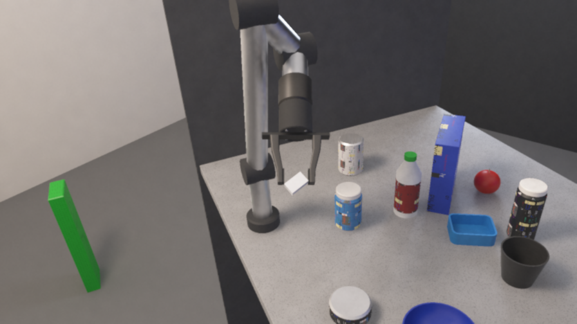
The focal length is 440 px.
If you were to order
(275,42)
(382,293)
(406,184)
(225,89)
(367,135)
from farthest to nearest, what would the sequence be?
1. (367,135)
2. (225,89)
3. (406,184)
4. (382,293)
5. (275,42)

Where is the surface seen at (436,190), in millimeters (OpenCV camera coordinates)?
(374, 72, 1125)

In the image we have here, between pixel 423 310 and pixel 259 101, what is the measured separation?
0.524 metres

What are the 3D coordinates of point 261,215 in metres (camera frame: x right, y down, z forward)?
(-0.069, 0.134, 1.120)

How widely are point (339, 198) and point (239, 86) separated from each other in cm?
50.8

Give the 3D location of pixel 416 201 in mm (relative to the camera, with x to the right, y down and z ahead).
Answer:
(326, 101, 1130)

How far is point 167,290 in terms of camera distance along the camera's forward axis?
217.0 cm

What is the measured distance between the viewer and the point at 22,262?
7.892ft

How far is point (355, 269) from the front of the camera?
1.007 metres

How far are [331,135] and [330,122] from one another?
45mm

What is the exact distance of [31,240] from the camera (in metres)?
2.559

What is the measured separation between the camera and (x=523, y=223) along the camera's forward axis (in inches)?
39.82

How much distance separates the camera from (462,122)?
1.145m

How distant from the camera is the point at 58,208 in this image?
1924 millimetres

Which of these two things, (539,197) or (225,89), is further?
(225,89)

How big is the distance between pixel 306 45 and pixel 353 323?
0.545 metres

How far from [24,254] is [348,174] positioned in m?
2.049

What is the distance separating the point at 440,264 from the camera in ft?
3.294

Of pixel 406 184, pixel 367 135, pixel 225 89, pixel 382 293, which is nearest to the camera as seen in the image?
pixel 382 293

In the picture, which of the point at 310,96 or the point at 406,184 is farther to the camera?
the point at 406,184

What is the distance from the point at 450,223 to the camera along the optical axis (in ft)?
3.515

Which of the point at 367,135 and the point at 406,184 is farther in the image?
the point at 367,135

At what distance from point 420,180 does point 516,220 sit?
230mm
